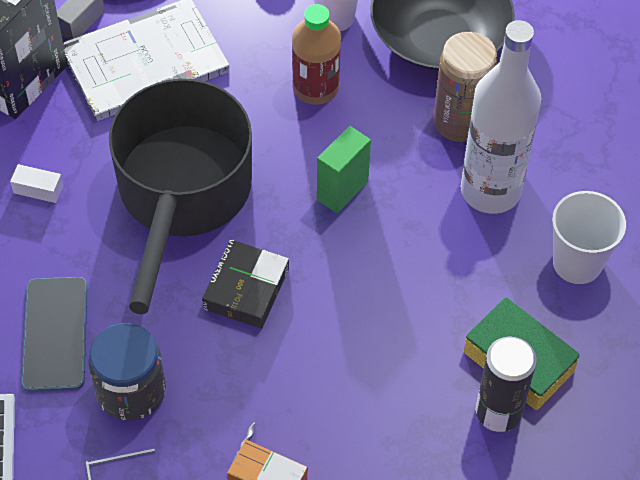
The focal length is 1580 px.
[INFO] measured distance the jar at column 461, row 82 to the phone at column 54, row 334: 0.56 m
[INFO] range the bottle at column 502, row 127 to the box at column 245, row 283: 0.35 m
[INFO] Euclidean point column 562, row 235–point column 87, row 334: 0.57 m
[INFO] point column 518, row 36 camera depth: 1.70 m
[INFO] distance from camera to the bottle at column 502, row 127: 1.78 m
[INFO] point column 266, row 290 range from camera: 1.84 m
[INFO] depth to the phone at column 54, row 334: 1.83 m
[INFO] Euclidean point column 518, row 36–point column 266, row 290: 0.42 m
